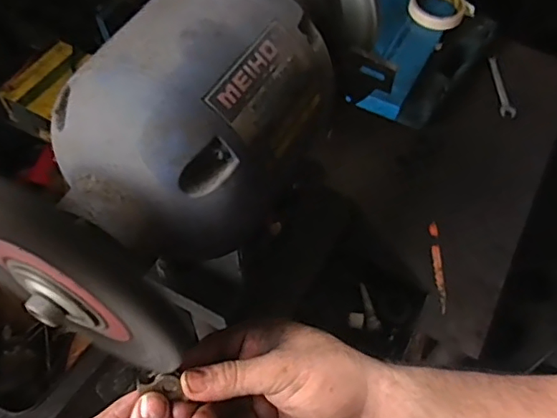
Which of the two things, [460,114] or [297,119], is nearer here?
[297,119]

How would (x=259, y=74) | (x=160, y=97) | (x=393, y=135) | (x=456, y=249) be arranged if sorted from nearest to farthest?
(x=160, y=97), (x=259, y=74), (x=456, y=249), (x=393, y=135)

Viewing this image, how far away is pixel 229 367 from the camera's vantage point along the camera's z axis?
12.62 inches

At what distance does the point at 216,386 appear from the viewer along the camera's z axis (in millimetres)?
315

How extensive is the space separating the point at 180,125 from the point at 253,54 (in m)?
0.07

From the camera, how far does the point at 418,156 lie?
2.861 feet

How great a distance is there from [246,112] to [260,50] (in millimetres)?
40

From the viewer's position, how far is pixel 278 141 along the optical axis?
0.32 m

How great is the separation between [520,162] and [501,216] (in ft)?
0.36

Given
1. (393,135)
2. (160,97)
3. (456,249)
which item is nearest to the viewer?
(160,97)

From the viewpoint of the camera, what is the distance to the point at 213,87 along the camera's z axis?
287mm

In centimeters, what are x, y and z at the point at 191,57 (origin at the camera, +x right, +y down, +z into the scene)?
(-4.6, -8.1, 29.1)

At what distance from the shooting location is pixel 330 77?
359 millimetres

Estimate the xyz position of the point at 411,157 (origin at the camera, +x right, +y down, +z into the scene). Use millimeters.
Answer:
(214, -83, 869)

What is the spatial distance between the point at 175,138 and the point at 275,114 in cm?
6.4

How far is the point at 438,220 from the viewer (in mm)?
816

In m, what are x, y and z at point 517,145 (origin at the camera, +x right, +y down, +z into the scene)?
(0.393, -0.104, 0.884)

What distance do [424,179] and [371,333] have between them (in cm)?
42.4

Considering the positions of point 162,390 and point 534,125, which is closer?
point 162,390

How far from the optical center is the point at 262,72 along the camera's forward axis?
0.31m

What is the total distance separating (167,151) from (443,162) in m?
0.68

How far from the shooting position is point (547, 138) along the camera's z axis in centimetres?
88.7

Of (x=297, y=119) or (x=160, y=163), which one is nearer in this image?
(x=160, y=163)
